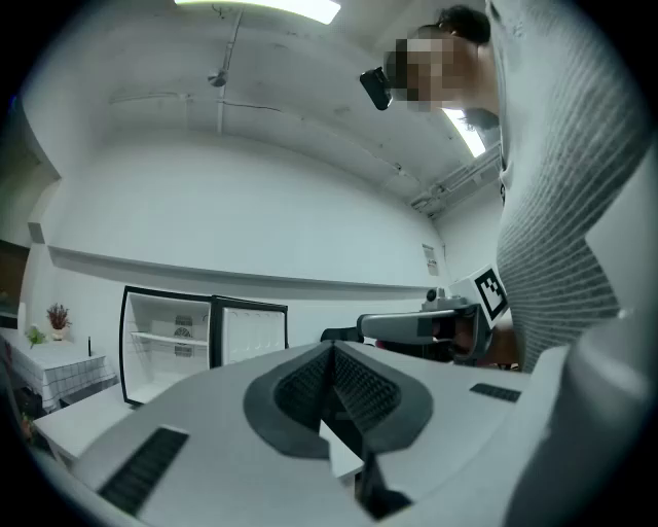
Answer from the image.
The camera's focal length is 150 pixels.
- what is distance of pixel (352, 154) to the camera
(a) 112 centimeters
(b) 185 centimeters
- b
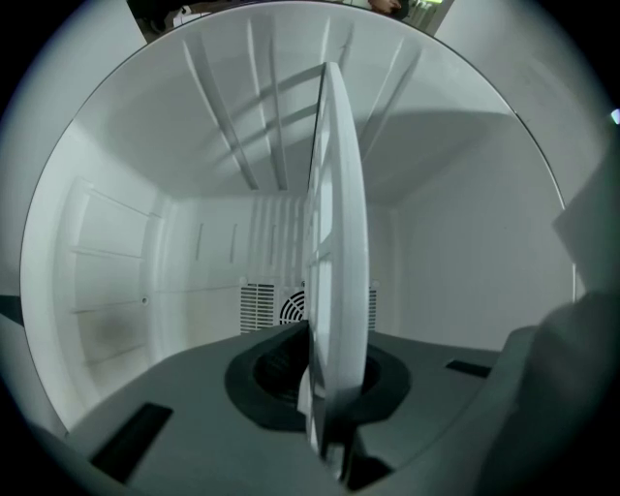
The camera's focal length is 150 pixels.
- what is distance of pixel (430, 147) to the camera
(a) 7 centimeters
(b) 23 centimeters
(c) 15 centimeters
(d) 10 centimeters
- d
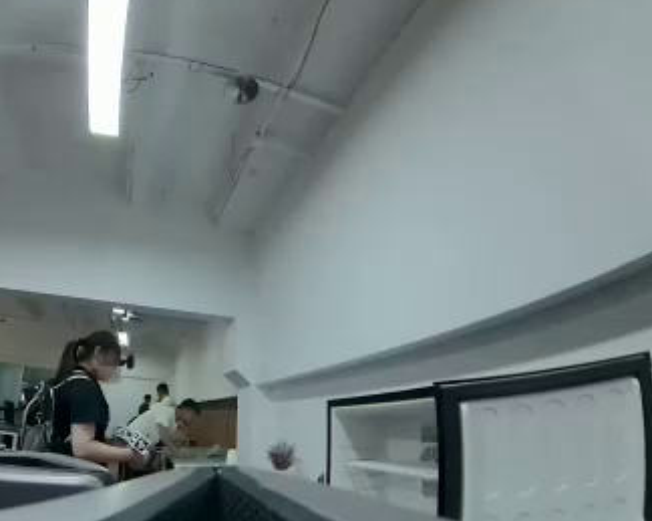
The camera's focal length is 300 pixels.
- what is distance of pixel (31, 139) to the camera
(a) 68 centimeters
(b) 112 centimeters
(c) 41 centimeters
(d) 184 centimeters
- d
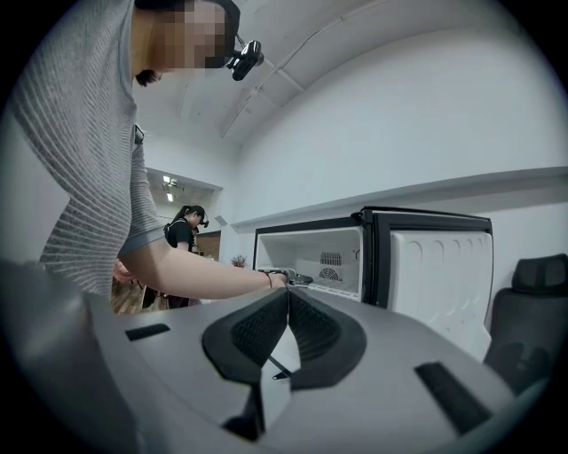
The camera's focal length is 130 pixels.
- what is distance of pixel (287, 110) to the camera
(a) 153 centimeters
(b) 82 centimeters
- a
